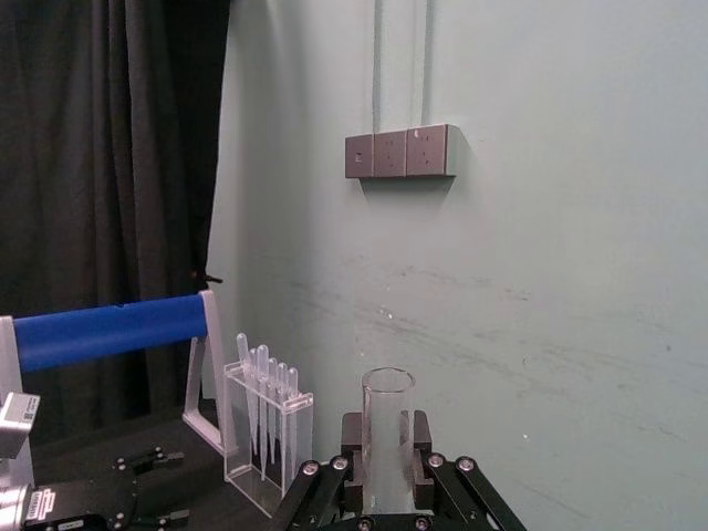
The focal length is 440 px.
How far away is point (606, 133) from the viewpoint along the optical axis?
0.592m

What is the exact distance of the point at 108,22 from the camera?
953 mm

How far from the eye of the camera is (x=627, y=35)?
1.850ft

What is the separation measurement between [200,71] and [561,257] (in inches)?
40.71

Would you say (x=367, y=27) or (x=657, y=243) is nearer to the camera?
(x=657, y=243)

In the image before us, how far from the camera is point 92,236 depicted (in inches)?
41.75

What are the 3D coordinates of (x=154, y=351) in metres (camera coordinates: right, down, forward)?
(-0.470, 0.182, 1.000)

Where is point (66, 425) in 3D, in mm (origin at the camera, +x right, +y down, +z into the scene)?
(-749, 393, 1110)

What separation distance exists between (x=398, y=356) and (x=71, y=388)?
0.842 m

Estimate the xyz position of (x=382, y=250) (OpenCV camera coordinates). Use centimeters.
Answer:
(5.1, -4.7, 92.5)

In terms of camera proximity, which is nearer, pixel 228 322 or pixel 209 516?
pixel 209 516

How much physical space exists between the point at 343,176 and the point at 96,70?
1.977ft

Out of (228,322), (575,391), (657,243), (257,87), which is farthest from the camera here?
(228,322)

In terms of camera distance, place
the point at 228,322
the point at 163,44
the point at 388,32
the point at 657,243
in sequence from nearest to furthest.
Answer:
1. the point at 657,243
2. the point at 388,32
3. the point at 163,44
4. the point at 228,322

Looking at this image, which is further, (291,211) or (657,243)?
(291,211)

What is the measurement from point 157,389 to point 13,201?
22.15 inches

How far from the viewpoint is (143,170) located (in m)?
0.925

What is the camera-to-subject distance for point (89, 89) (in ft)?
3.295

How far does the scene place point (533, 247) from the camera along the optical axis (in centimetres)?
68.2

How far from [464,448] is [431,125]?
0.602m

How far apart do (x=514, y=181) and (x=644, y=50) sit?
0.231m

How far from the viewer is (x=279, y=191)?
1.194 meters

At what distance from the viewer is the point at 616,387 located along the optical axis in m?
0.610
